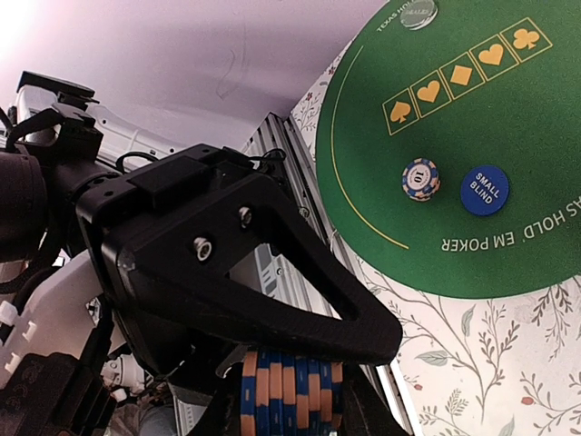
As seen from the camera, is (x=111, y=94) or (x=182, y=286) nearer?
(x=182, y=286)

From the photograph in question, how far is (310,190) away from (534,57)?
0.342 metres

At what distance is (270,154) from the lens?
555 mm

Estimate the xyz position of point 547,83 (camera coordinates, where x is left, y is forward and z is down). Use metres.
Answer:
(-0.244, 0.205, -0.126)

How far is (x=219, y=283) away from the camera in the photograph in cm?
7.9

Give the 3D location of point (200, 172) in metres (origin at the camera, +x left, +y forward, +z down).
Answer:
(0.033, 0.109, -0.016)

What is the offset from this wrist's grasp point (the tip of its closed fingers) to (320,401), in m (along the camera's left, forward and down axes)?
(-0.006, -0.023, -0.005)

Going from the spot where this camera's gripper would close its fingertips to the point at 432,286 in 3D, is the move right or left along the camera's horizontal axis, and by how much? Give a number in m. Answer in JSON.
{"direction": "right", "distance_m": 0.130}

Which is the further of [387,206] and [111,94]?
[111,94]

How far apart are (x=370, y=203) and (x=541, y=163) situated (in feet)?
0.639

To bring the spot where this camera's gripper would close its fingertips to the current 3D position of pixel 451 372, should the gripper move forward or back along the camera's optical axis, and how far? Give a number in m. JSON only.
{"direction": "forward", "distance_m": 0.128}

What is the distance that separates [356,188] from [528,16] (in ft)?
0.998

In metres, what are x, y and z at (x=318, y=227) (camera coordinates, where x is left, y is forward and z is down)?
(-0.035, 0.415, 0.015)

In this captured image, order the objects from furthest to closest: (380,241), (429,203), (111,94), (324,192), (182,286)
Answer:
(111,94) → (324,192) → (380,241) → (429,203) → (182,286)

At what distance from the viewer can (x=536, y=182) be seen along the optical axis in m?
0.205

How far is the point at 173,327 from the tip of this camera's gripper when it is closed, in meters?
0.050

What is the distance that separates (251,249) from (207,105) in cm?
56.6

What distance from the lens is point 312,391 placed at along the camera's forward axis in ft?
0.239

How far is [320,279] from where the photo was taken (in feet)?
0.322

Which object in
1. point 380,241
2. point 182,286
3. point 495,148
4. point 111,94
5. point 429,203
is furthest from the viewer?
point 111,94

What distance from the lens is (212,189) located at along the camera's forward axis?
11.1 cm

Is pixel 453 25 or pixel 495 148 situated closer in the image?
pixel 495 148

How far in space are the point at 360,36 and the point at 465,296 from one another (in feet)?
1.427

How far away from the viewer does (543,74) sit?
209mm

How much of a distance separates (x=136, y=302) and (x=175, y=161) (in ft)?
0.176

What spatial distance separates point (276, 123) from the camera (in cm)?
60.0

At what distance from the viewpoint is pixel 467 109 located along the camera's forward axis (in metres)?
0.276
